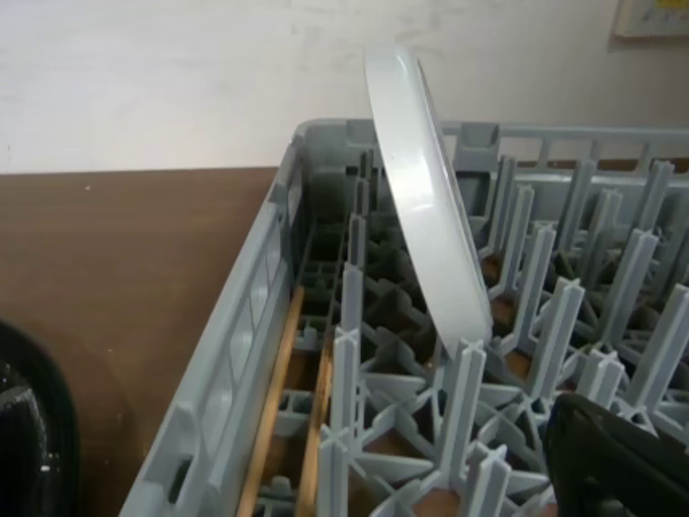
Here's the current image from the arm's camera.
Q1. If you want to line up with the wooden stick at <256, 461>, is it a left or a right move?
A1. left

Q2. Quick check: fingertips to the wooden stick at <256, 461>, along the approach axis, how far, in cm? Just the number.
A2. 11.3

